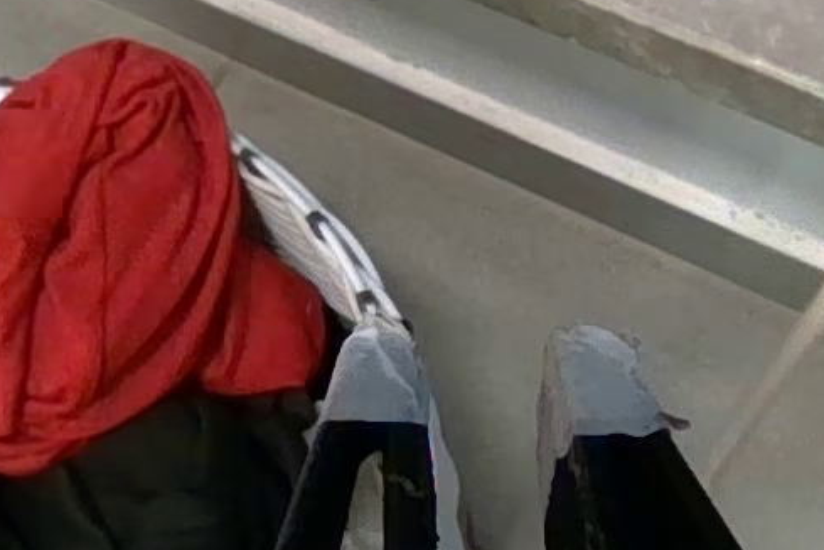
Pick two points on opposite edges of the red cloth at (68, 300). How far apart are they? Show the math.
Real size ≈ 12.7 cm
Endpoints: (4, 99), (109, 429)
Apparent size = √((109 − 4)² + (429 − 99)²) = 346 px
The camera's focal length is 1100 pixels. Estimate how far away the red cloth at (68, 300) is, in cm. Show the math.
Depth = focal length × real size / apparent size = 1100 × 12.7 / 346 = 40.4 cm
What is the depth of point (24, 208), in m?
0.380
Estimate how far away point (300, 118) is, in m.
0.798
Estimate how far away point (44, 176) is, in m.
0.381
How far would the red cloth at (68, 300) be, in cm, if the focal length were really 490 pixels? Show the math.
Depth = focal length × real size / apparent size = 490 × 12.7 / 346 = 18.0 cm
